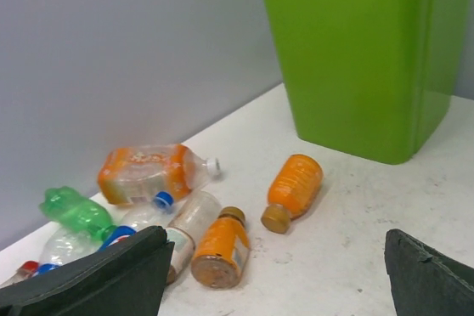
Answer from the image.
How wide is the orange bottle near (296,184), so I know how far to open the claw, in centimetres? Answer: 6 centimetres
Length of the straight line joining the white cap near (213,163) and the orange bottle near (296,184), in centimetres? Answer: 18 centimetres
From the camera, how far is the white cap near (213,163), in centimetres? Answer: 63 centimetres
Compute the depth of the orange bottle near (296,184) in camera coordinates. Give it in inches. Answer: 21 inches
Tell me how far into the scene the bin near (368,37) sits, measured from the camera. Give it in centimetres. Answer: 48 centimetres
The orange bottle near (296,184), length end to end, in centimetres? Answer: 12 centimetres
